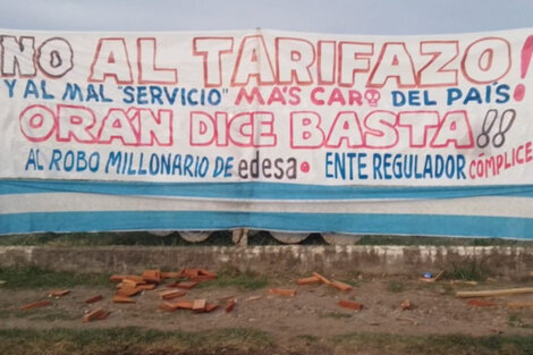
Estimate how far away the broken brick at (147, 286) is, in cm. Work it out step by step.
Edge pixels: (136, 287), (156, 285)
Physical span ≈ 18.9 cm
Span in pixels = √((156 − 136)² + (287 − 285)²) = 20 px
Focal length ≈ 540 px
Distance from the camera = focal length × physical span / span in pixels = 540 × 18.9 / 20 = 510.3 cm
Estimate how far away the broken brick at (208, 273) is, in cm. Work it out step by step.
Edge pixels: (198, 273), (217, 276)
Physical span ≈ 18.9 cm
Span in pixels = √((217 − 198)² + (276 − 273)²) = 19 px
Distance from the camera = focal length × physical span / span in pixels = 540 × 18.9 / 19 = 537.2 cm
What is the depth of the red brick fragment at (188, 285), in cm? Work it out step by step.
Edge pixels: (175, 286), (196, 285)
Physical span ≈ 20.2 cm
Span in pixels = √((196 − 175)² + (286 − 285)²) = 21 px
Distance from the camera = focal length × physical span / span in pixels = 540 × 20.2 / 21 = 519.4 cm
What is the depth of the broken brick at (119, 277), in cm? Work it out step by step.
Edge pixels: (109, 277), (125, 277)
Physical span ≈ 15.7 cm
Span in pixels = 125 − 109 = 16 px
Distance from the camera = focal length × physical span / span in pixels = 540 × 15.7 / 16 = 529.9 cm
